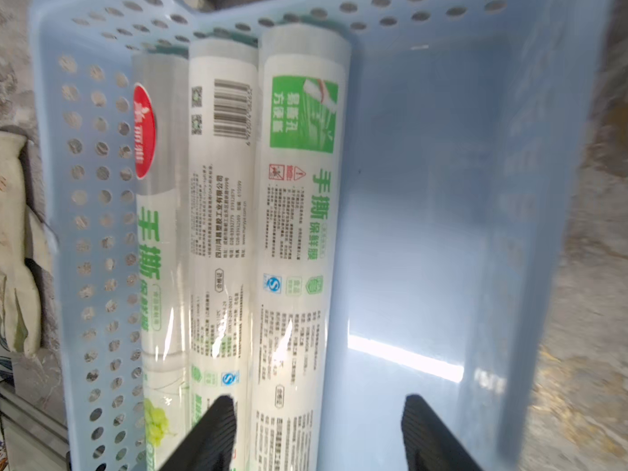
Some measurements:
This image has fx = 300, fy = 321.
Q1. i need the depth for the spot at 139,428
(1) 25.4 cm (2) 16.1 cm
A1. 1

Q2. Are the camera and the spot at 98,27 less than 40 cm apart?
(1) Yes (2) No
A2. 1

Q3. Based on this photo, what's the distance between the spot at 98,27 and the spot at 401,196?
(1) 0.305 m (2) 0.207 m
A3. 2

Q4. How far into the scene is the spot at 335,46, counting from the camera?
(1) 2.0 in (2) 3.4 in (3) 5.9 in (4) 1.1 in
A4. 3

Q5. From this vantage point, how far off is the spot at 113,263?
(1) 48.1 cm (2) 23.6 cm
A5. 2

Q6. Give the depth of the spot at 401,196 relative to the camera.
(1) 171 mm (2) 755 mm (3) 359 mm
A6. 1

